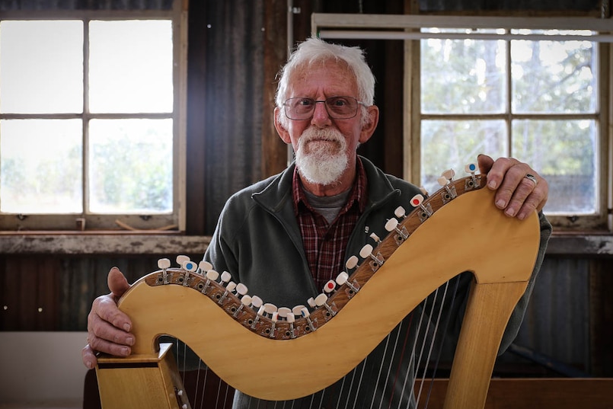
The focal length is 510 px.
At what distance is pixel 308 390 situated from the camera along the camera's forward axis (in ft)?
3.28

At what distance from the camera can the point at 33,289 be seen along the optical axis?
353 centimetres

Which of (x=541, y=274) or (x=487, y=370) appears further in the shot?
(x=541, y=274)

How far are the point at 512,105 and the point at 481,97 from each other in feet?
0.72

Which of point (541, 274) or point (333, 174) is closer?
point (333, 174)

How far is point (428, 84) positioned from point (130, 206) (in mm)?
2297

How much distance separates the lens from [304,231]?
173cm

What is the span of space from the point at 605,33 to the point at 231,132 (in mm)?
2710

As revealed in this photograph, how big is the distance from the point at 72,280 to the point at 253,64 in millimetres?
1975

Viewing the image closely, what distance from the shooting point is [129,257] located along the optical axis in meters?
3.50

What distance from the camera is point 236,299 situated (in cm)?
101

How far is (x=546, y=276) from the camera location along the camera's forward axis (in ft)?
11.7

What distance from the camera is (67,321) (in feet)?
11.6

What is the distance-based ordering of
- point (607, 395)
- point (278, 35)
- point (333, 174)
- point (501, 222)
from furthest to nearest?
point (278, 35) → point (607, 395) → point (333, 174) → point (501, 222)

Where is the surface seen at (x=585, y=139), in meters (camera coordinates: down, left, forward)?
(-0.46, -1.98, 3.60)

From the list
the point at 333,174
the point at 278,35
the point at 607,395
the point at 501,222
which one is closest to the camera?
the point at 501,222

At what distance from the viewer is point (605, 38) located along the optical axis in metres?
2.85

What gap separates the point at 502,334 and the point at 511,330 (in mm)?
241

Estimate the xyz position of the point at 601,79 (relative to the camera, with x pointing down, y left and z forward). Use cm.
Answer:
(-88, -207, 355)

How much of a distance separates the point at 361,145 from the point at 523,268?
2.62 m

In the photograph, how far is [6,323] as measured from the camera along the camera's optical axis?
3.53m

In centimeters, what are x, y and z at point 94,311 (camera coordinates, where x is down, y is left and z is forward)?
(23, 46, 109)

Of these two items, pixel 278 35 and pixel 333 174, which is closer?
pixel 333 174
